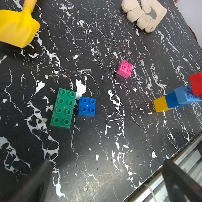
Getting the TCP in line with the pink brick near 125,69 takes 1.7 inches right and 1.0 inches up.
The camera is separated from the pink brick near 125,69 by 11.1 inches.
